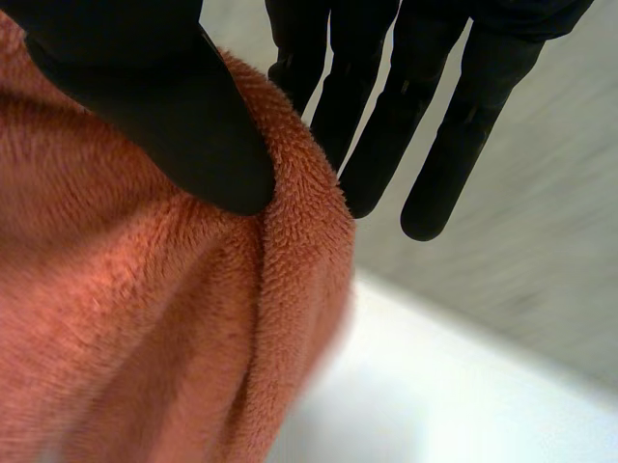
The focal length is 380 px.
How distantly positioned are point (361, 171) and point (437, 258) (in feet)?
1.565

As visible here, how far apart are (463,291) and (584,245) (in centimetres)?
16.1

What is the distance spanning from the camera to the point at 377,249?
62.1 cm

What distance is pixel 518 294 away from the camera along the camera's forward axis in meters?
0.518

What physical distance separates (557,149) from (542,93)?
0.250 ft

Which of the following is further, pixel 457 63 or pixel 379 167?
pixel 457 63

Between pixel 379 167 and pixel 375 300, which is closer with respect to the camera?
pixel 379 167

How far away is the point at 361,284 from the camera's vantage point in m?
0.590

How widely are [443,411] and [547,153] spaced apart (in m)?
0.355

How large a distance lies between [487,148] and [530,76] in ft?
0.333

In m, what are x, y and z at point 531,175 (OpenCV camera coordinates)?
(0.298, -0.071, 0.499)

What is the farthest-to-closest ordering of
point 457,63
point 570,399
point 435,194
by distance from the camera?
1. point 457,63
2. point 570,399
3. point 435,194

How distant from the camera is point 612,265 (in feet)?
1.516

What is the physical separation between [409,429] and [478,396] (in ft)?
0.367

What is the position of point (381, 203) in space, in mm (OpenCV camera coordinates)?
(122, -41, 610)

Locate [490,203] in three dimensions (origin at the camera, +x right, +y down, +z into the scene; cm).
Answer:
(25.7, -3.5, 52.8)

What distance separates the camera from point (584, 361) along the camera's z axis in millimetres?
485

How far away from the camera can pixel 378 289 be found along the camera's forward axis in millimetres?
589

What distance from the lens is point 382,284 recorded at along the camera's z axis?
61.9 centimetres

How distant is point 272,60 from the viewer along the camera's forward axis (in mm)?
696

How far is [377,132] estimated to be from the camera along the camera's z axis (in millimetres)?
133

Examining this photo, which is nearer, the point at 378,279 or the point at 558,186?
the point at 558,186

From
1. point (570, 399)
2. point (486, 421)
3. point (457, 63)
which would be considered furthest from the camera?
point (457, 63)
